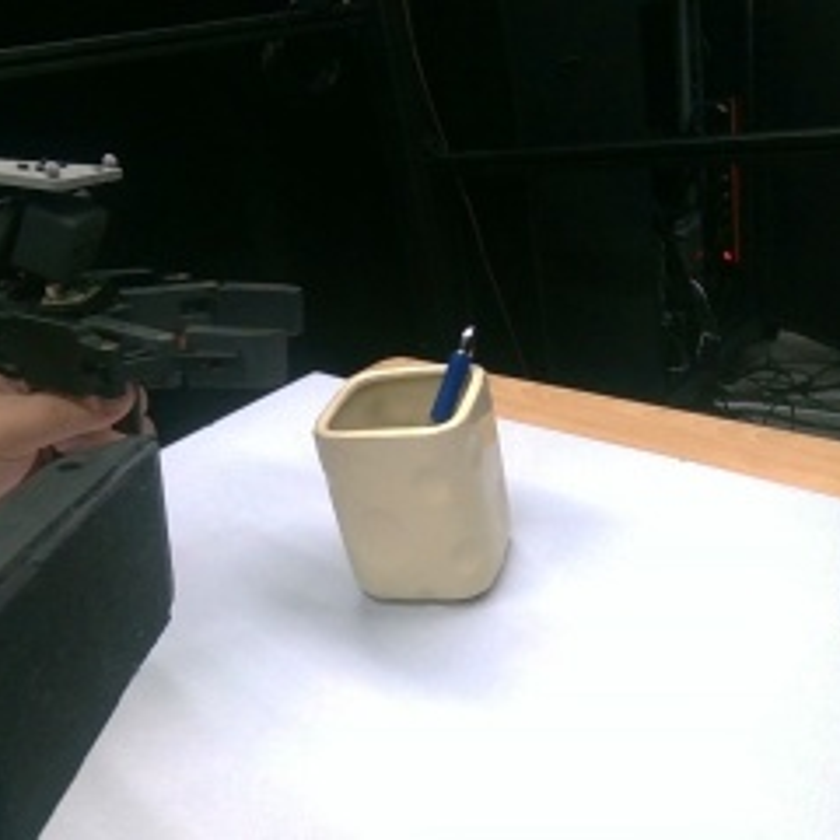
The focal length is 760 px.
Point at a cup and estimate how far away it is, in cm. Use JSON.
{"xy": [414, 477], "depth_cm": 36.9}
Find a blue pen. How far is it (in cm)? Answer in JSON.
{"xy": [456, 376], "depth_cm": 41.4}
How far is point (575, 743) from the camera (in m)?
0.314
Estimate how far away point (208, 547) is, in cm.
50.3
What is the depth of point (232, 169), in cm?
137.0
